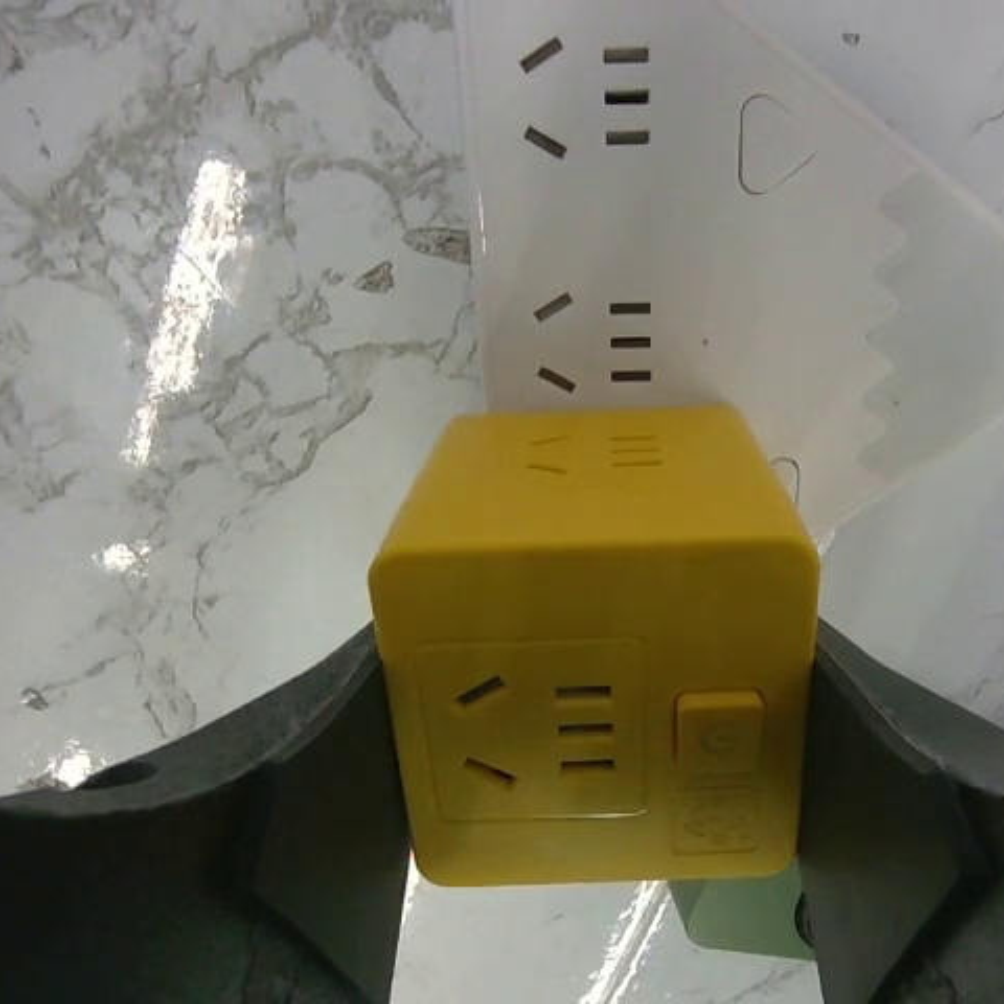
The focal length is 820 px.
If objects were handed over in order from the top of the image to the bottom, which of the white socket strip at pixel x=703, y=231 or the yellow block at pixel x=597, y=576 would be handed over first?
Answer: the white socket strip
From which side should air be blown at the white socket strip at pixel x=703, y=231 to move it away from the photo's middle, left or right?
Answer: left
